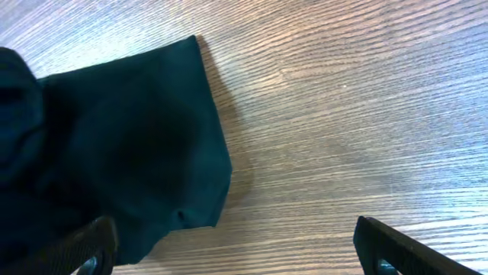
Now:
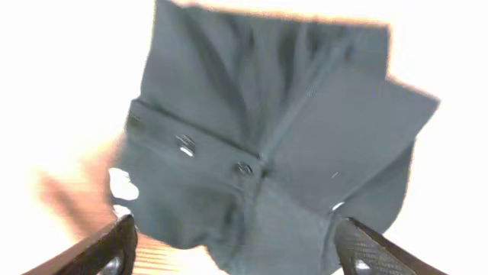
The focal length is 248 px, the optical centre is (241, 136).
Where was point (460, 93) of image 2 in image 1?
[339, 64]
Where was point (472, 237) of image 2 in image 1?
[388, 202]
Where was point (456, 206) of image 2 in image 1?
[366, 174]
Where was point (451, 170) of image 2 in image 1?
[352, 140]
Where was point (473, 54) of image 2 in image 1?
[339, 25]
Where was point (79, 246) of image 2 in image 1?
on the gripper
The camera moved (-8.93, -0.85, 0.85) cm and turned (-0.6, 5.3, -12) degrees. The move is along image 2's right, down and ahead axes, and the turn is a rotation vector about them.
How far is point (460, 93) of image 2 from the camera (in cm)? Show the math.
In image 1: (339, 64)
Lens distortion: small
Corrected for the turn = (339, 64) rotated by (0.6, -5.3, 12) degrees = (326, 83)
Parallax in x = 326 − 460 = -134 px
Pixels from centre = 326 − 241 = 85 px
Depth = (focal length × move right − pixels from centre × move ahead) / parallax = (248 × (-8.93) − 85 × 0.85) / (-134) = (-2214.64 − 72.25) / (-134) = -2286.89 / (-134) = 17.1 cm
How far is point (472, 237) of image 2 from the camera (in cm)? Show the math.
In image 1: (388, 202)
Lens distortion: small
Corrected for the turn = (388, 202) rotated by (0.6, -5.3, 12) degrees = (343, 222)
Parallax in x = 343 − 472 = -129 px
Pixels from centre = 343 − 241 = 102 px
Depth = (focal length × move right − pixels from centre × move ahead) / parallax = (248 × (-8.93) − 102 × 0.85) / (-129) = (-2214.64 − 86.7) / (-129) = -2301.34 / (-129) = 17.8 cm
